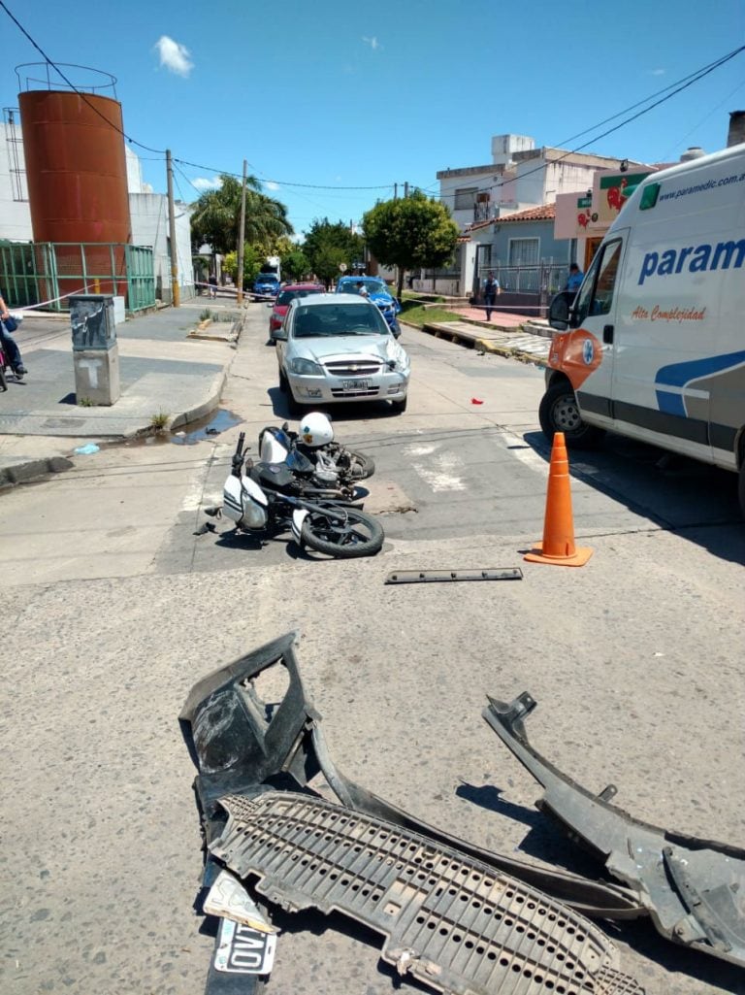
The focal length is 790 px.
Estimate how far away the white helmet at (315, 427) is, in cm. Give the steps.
Opposite edges: (315, 411), (315, 448)
Actual size ≈ 31.9 cm
Size in the image = 448 − 411 = 37 px
Depth = focal length × actual size ÷ size in the image = 790 × 31.9 ÷ 37 = 681.1 cm
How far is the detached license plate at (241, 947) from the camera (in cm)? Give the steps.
Opposite edges: (216, 944), (275, 954)
Actual size ≈ 18.8 cm
Size in the image = √((275 − 216)² + (954 − 944)²) = 60 px
Depth = focal length × actual size ÷ size in the image = 790 × 18.8 ÷ 60 = 247.5 cm
